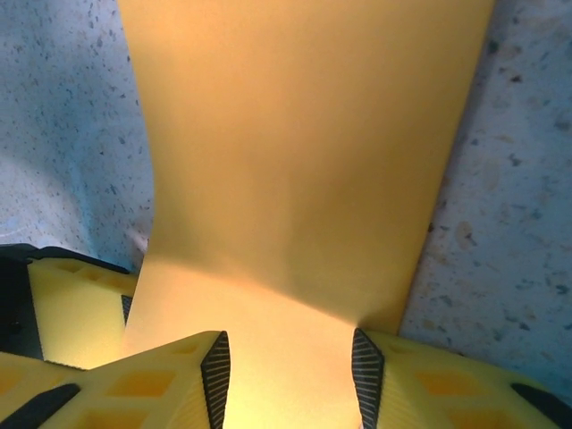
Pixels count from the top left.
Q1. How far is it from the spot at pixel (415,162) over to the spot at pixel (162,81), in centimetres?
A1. 8 centimetres.

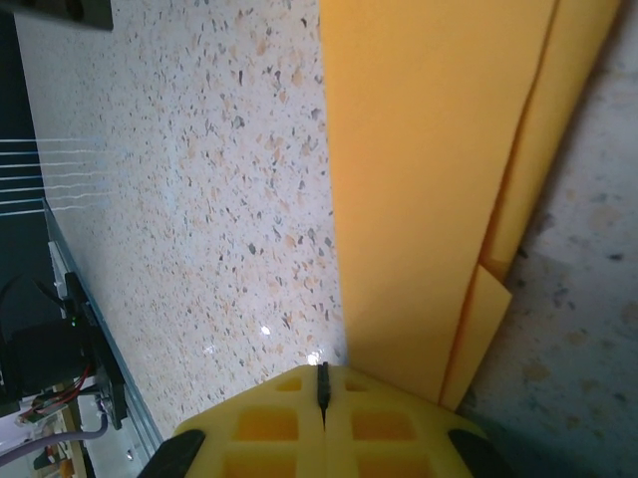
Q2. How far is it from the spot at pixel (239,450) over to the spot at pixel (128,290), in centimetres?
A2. 23 centimetres.

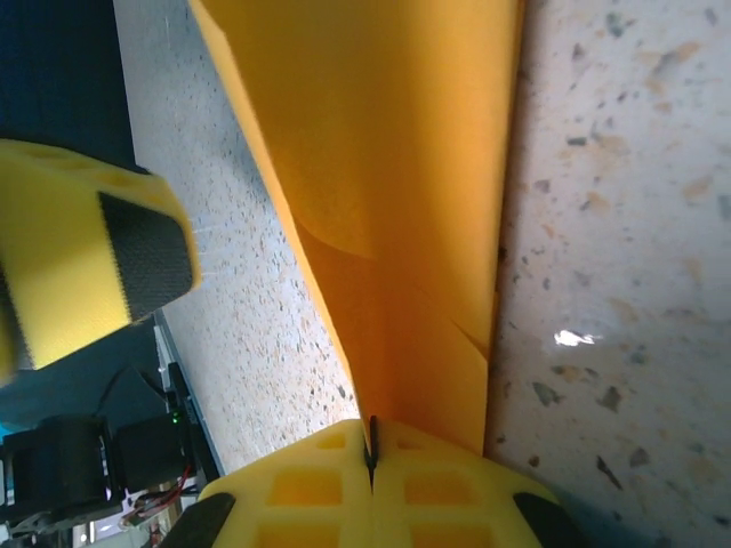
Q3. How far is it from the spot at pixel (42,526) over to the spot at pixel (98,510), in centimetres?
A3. 4 centimetres.

